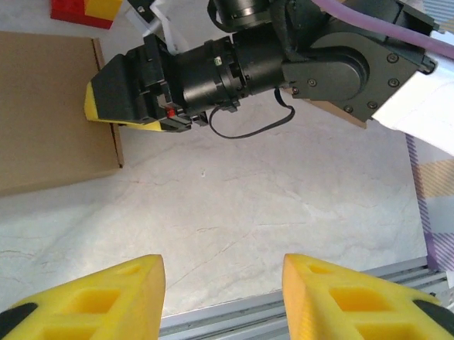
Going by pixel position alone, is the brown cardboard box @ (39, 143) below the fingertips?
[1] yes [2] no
[2]

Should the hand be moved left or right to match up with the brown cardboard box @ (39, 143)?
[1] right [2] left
[2]

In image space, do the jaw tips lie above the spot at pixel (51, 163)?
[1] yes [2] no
[2]

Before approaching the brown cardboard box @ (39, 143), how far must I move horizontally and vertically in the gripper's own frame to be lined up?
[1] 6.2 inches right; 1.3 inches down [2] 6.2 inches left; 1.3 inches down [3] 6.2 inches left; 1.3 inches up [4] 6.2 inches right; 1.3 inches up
[2]

